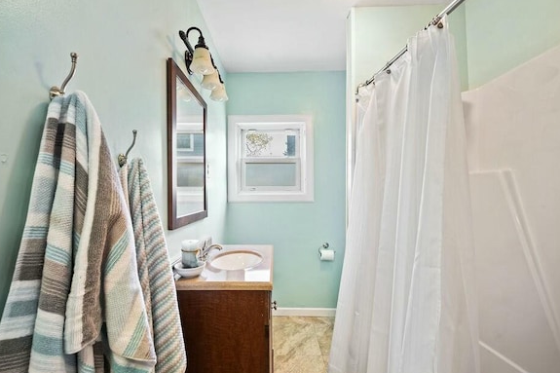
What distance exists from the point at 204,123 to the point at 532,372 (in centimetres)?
194

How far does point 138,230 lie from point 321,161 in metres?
1.93

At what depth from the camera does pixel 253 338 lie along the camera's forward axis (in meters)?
0.93

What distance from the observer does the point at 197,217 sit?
1402 mm

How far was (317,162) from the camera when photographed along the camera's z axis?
2.39 meters

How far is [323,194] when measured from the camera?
2.38m

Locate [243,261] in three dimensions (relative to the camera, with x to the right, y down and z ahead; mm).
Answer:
(-220, 455, 1450)

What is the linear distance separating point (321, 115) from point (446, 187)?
1.68 meters

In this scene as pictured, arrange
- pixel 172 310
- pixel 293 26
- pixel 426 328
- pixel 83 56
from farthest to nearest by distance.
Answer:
pixel 293 26
pixel 426 328
pixel 172 310
pixel 83 56

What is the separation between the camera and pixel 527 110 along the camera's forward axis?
3.21ft

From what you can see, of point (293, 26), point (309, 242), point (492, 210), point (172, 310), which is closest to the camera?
point (172, 310)

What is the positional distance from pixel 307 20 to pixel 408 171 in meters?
1.34

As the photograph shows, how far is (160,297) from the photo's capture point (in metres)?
0.71

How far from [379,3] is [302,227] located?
1821 mm

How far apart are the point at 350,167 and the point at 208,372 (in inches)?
55.5

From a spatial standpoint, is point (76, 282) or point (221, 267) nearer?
point (76, 282)

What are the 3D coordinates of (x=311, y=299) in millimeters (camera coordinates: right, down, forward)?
(303, 1111, 2363)

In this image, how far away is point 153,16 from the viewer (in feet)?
3.19

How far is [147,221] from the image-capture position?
28.1 inches

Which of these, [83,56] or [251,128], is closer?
[83,56]

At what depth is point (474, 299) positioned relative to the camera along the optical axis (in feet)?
2.77

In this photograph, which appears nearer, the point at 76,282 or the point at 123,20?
the point at 76,282

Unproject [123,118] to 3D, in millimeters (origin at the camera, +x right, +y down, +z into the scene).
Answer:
(-509, -221, 771)
